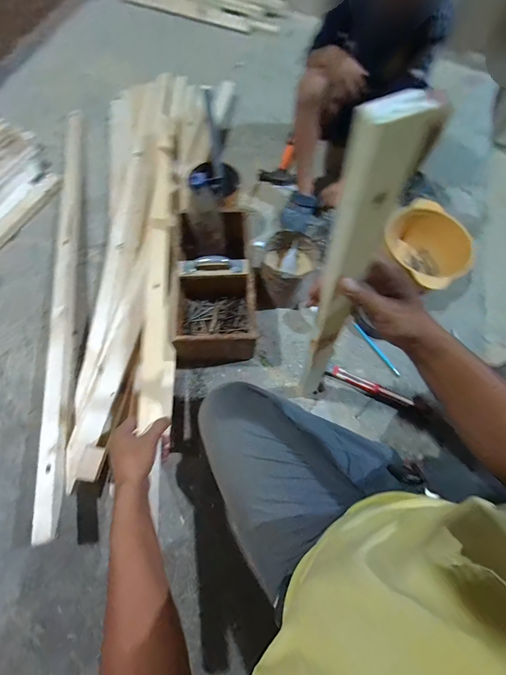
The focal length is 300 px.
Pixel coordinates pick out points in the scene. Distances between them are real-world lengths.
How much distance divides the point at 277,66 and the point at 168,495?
1.558 meters

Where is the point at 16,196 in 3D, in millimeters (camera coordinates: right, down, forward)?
(-674, -402, 850)

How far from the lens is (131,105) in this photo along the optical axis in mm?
1009

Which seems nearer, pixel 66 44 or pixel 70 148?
pixel 70 148

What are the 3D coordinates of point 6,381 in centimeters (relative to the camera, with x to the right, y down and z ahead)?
(-55.5, 9.9, 67.2)

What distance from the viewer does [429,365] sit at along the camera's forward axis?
0.332m

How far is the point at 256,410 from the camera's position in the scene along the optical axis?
0.505m

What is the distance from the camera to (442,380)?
0.335m

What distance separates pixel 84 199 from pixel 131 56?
82.1 centimetres

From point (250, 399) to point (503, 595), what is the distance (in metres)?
0.378

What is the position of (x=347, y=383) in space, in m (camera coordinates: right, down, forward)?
(0.217, 0.106, 0.685)

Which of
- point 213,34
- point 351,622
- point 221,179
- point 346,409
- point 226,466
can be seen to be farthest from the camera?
point 213,34

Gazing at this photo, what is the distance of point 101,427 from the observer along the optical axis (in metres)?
0.548

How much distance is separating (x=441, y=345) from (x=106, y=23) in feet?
5.518

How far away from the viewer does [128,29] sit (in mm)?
1172

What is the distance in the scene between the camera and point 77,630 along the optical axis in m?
0.527

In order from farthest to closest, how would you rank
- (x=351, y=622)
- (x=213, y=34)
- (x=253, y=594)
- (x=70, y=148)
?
(x=213, y=34)
(x=70, y=148)
(x=253, y=594)
(x=351, y=622)

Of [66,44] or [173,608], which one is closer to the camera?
[173,608]

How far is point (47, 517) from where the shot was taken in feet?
1.648

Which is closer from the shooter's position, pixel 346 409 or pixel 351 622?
pixel 351 622

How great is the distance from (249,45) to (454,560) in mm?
1654

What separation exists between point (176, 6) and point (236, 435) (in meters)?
1.931

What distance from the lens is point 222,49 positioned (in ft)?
3.849
